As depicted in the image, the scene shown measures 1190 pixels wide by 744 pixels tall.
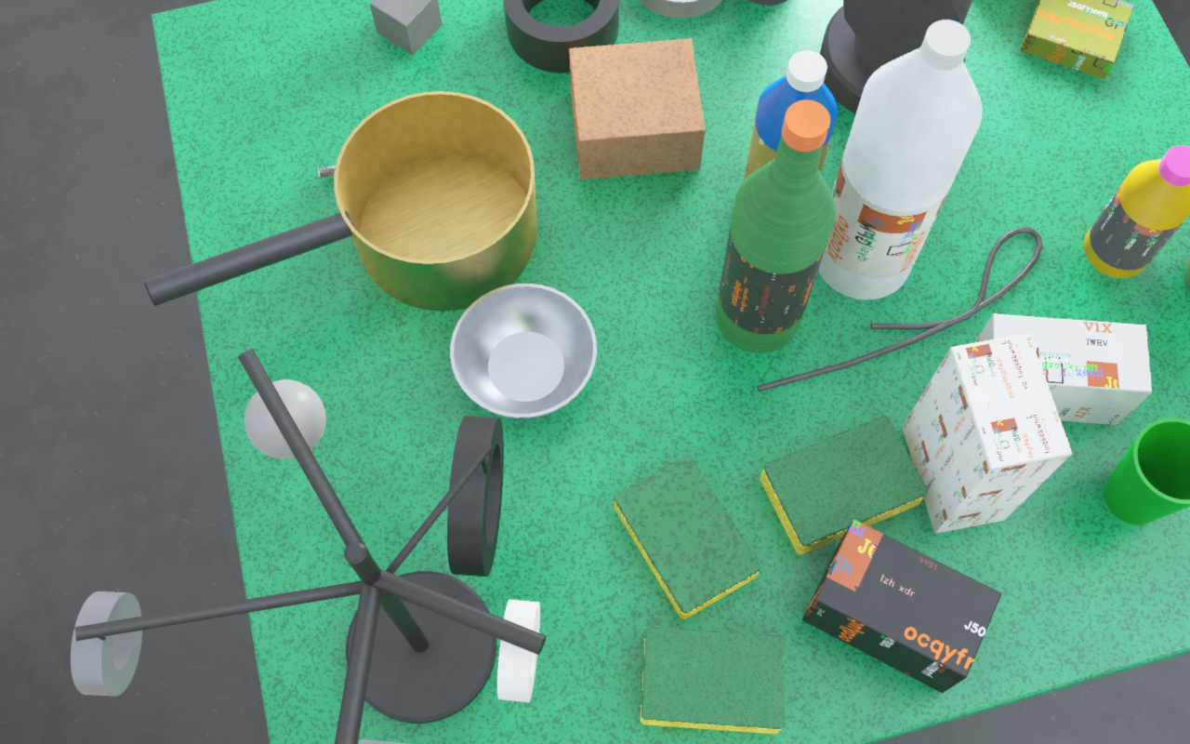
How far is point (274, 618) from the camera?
40.03 inches

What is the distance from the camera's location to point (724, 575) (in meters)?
0.999

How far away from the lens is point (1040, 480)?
94.2 centimetres

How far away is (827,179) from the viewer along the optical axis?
3.848 ft

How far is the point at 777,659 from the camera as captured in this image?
3.170ft

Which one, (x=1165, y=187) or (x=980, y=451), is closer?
(x=980, y=451)

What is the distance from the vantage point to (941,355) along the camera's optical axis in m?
1.102

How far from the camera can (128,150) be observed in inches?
83.66

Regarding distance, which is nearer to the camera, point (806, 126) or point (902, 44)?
point (806, 126)

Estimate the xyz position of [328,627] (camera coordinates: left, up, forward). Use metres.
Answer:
(0.214, -0.205, 1.014)

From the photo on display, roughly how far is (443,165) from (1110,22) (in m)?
0.651

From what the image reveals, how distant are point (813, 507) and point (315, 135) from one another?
0.583m

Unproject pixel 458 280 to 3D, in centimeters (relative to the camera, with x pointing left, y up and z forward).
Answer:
(11.6, 7.8, 107.0)

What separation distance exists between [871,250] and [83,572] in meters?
1.321

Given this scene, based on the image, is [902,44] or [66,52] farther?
[66,52]

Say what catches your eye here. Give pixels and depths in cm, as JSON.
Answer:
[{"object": "box", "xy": [902, 607], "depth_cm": 94.1}, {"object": "block", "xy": [406, 21], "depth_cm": 119.1}]

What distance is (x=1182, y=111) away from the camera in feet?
3.931

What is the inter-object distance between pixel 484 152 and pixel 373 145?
0.346ft
